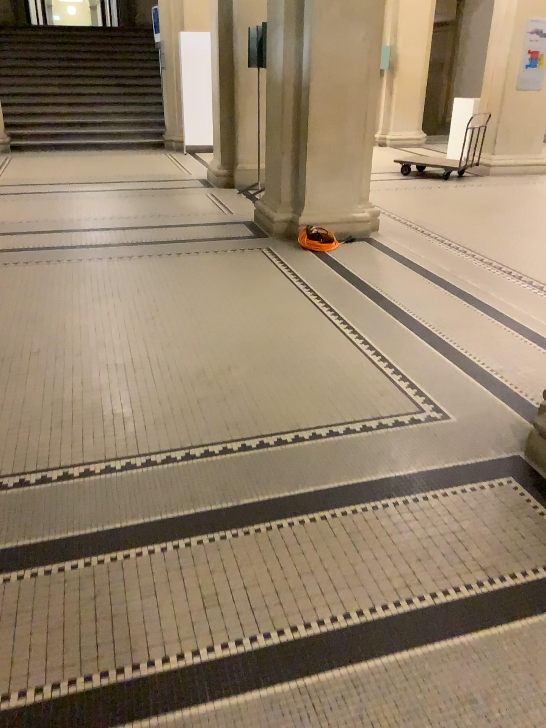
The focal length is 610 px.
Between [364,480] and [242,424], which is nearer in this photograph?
[364,480]

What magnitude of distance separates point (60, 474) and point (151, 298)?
2.02 meters

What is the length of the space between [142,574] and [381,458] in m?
1.09

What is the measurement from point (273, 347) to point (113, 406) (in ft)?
3.38

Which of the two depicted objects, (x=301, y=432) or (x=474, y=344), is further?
(x=474, y=344)

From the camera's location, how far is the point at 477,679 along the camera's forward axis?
1.59 meters

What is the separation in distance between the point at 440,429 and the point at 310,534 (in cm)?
93

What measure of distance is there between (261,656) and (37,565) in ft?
2.55

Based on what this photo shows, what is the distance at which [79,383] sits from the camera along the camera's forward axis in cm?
306

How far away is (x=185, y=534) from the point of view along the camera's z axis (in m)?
2.07

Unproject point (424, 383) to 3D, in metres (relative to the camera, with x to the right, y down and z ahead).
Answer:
(0.78, 0.14, 3.10)

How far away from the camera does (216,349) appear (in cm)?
345

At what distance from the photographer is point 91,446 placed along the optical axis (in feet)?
8.38

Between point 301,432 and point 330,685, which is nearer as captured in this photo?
point 330,685

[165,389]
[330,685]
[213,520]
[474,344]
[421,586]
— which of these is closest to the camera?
[330,685]

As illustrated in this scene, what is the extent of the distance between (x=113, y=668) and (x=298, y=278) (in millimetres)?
3409

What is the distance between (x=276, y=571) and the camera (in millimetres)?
1922

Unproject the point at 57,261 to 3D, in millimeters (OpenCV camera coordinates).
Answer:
(-1751, -769, 4930)

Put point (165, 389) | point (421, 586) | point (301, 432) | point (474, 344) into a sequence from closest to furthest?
point (421, 586) → point (301, 432) → point (165, 389) → point (474, 344)

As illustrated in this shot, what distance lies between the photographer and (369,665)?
1.62m

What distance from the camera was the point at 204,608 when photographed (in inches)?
70.3

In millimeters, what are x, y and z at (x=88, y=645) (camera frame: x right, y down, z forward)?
(-507, 799, 1671)

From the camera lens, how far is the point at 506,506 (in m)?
2.21
